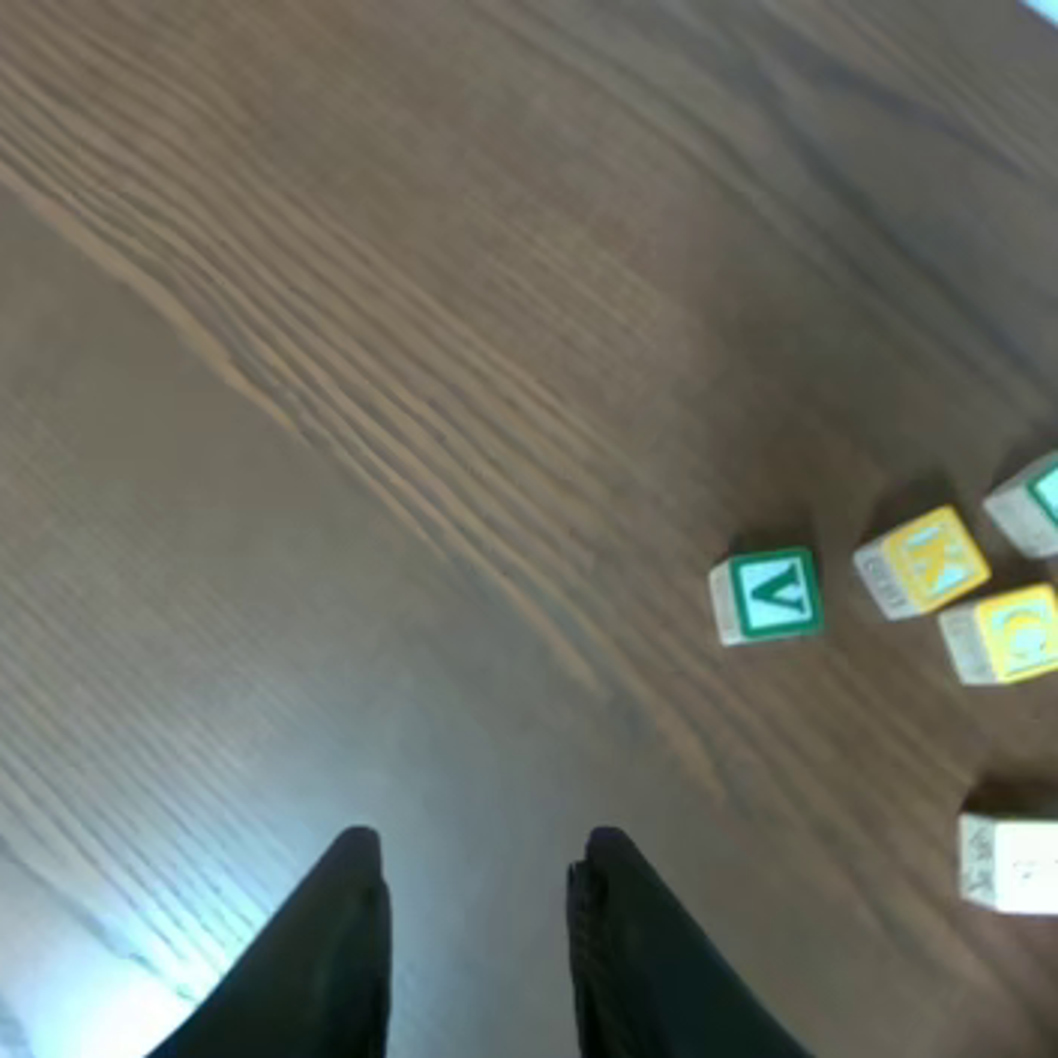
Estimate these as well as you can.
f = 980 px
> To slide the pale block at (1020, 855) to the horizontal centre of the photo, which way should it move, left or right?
left
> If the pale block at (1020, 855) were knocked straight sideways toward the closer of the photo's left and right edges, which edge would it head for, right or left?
right
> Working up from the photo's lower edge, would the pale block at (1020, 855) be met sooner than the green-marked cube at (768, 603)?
yes
